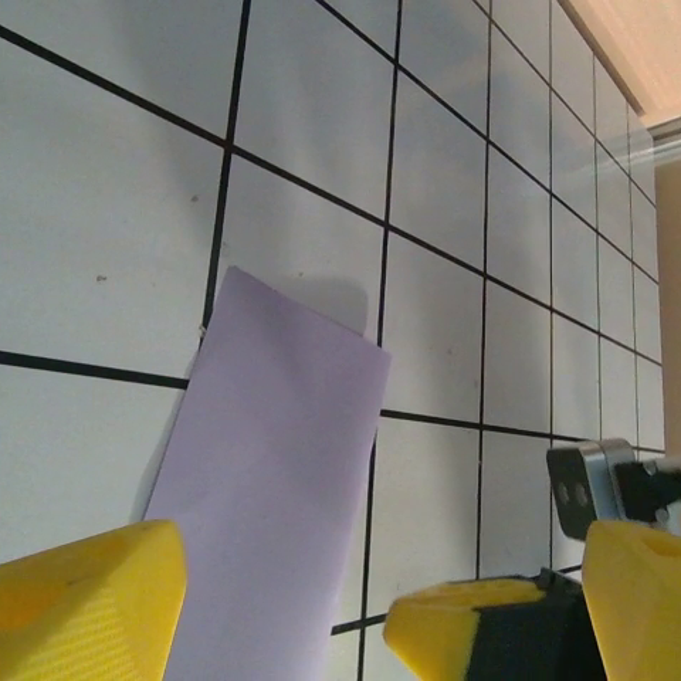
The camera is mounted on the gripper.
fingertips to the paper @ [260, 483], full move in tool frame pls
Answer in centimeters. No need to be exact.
left 5 cm; down 8 cm; forward 11 cm
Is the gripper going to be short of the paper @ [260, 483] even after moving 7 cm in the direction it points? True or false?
true
